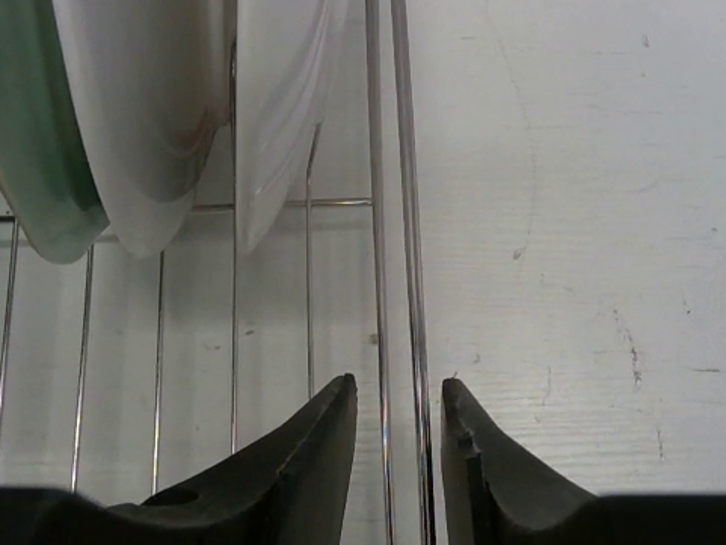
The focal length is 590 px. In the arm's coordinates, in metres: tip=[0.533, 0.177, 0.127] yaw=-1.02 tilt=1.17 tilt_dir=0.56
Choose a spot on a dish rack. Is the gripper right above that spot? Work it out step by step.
Dish rack: pixel (113, 334)
Going straight down, the gripper lands at: (410, 435)
Gap right in the image ≈ -0.131 m
Gap up in the image ≈ 0.041 m
Image right, in the arm's axes = (cos(yaw), sin(yaw)) = (cos(-1.02), sin(-1.02)) = (0.523, -0.852)
Image up, in the arm's axes = (-sin(yaw), cos(yaw)) = (0.852, 0.523)
Move = gap right * image right + gap up * image up = -0.131 * (0.523, -0.852) + 0.041 * (0.852, 0.523) = (-0.034, 0.133) m
New position = tip + move = (0.533, 0.177) + (-0.034, 0.133) = (0.499, 0.310) m
Length of the move = sqrt((-0.034)^2 + 0.133^2) = 0.137 m
Lined up (within 0.02 m)? 0.137 >= 0.02, so no
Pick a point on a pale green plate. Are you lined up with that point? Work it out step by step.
Pale green plate: pixel (0, 2)
Going straight down, the gripper lands at: (410, 435)
Gap right in the image ≈ -0.076 m
Gap up in the image ≈ 0.067 m
Image right, in the arm's axes = (cos(yaw), sin(yaw)) = (cos(-1.02), sin(-1.02)) = (0.523, -0.852)
Image up, in the arm's axes = (-sin(yaw), cos(yaw)) = (0.852, 0.523)
Move = gap right * image right + gap up * image up = -0.076 * (0.523, -0.852) + 0.067 * (0.852, 0.523) = (0.017, 0.100) m
New position = tip + move = (0.533, 0.177) + (0.017, 0.100) = (0.550, 0.277) m
Length of the move = sqrt(0.017^2 + 0.100^2) = 0.101 m
Lined up (within 0.02 m)? 0.101 >= 0.02, so no
